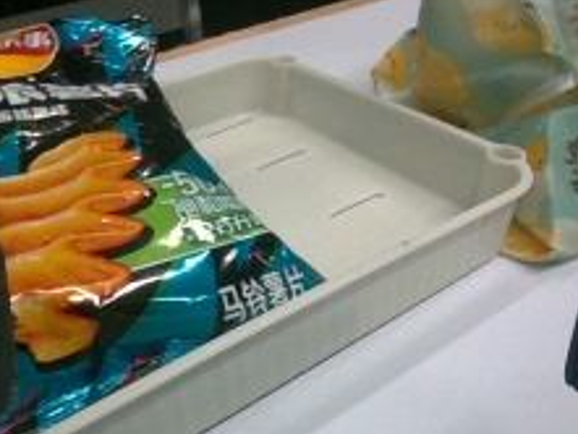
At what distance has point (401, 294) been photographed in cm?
22.5

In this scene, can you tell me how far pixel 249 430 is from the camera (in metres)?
0.191

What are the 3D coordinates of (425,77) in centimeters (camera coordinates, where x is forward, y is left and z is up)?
(30.3, -6.9, 7.1)

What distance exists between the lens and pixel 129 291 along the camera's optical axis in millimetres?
174

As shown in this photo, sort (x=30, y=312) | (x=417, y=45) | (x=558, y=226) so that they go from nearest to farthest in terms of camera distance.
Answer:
(x=30, y=312) < (x=558, y=226) < (x=417, y=45)

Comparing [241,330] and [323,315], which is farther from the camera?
[323,315]

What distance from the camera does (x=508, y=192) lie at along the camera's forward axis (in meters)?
0.240

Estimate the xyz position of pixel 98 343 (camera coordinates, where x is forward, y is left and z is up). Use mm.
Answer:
(170, 59, -39)

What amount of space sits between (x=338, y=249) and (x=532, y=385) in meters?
0.099

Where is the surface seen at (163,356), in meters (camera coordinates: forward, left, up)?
(0.181, 0.041, -0.046)

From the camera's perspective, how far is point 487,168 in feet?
0.873

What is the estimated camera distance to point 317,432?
0.624 ft

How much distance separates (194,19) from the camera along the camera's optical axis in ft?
6.012

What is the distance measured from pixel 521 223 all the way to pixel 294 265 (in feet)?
0.395

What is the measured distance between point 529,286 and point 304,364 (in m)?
0.108

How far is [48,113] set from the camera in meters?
0.214

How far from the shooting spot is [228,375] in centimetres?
18.2

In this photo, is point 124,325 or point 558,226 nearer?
point 124,325

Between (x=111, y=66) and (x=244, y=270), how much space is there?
0.411 feet

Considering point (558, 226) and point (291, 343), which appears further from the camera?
point (558, 226)

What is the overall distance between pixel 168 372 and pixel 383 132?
0.641ft

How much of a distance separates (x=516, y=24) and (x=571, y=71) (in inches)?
1.27

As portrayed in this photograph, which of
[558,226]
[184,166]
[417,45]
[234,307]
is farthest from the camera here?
[417,45]
